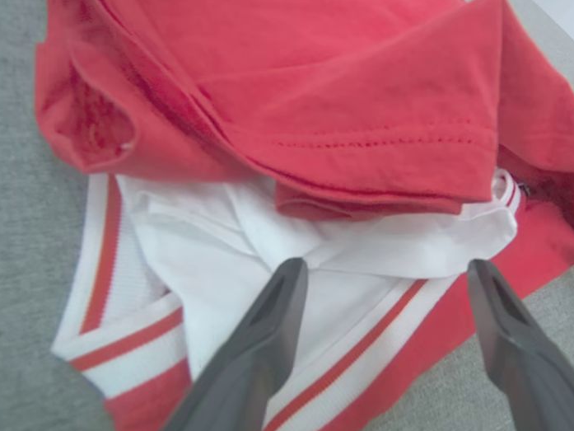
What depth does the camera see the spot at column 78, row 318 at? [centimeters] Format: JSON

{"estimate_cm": 10.5}

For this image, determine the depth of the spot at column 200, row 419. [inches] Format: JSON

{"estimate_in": 2.6}

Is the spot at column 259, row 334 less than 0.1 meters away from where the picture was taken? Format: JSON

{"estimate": true}

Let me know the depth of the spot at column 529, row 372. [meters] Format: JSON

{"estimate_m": 0.063}

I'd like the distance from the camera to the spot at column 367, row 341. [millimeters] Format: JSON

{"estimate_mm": 116}

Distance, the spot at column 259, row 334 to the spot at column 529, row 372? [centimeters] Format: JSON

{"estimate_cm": 5.3}

